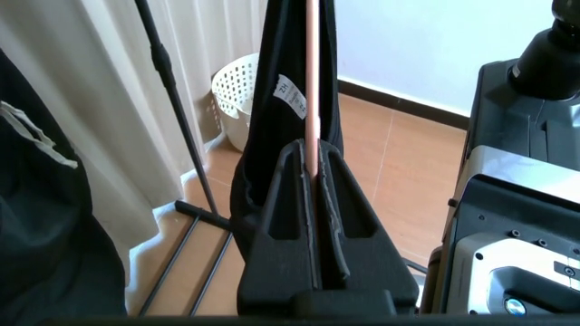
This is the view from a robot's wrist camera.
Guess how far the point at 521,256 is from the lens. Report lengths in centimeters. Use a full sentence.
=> The distance from the camera to the point at 521,256 is 30.7 centimeters.
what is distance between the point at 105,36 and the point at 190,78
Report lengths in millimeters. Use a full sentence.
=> The distance separating the point at 105,36 and the point at 190,78 is roughly 388 millimeters.
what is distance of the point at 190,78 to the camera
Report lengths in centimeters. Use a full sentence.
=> The estimated depth of the point at 190,78 from the camera is 105.0 centimeters.
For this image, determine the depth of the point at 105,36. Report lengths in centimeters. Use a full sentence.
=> The point at 105,36 is at a depth of 66.9 centimeters.
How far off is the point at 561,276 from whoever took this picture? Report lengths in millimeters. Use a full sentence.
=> The depth of the point at 561,276 is 293 millimeters.
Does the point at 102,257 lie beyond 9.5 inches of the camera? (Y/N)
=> Y
